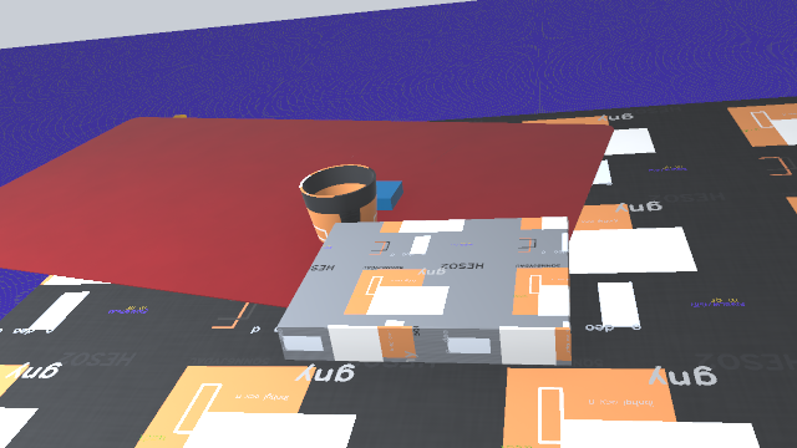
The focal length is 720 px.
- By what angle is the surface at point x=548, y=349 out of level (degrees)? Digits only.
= 90
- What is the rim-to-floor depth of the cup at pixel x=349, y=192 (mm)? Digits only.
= 40
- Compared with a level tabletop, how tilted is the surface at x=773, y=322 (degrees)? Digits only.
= 0
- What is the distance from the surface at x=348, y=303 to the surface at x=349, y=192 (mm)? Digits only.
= 161
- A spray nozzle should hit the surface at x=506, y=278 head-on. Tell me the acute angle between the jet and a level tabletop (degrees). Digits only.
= 90
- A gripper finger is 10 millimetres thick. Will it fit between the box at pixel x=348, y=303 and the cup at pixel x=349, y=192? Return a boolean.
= False
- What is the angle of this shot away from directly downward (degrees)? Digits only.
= 63
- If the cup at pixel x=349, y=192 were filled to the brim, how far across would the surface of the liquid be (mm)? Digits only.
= 53
